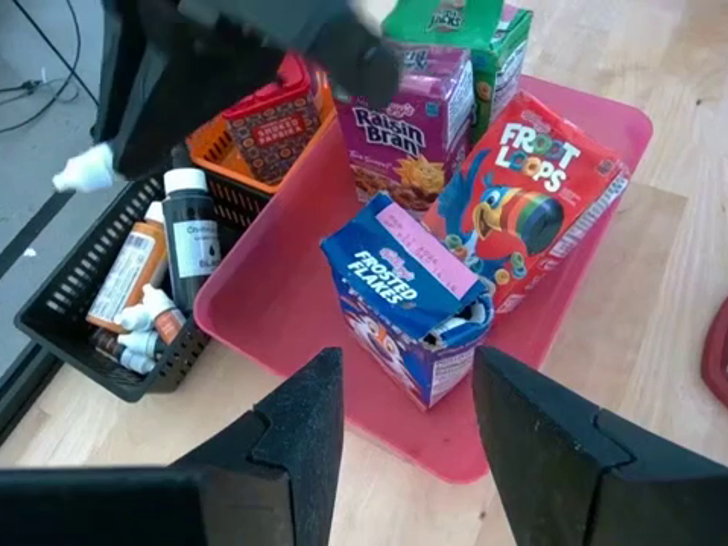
Between the spot at pixel column 69, row 443 and the spot at pixel column 327, row 376, the greater distance from the camera belongs to the spot at pixel column 69, row 443.
Comparing the spot at pixel column 240, row 253 and the spot at pixel column 137, row 160, the smaller distance from the camera belongs to the spot at pixel column 137, row 160.
The camera sees the spot at pixel column 265, row 228 at a depth of 0.31 m.
Seen from the camera, the spot at pixel column 595, row 107 lies at a depth of 0.31 m.
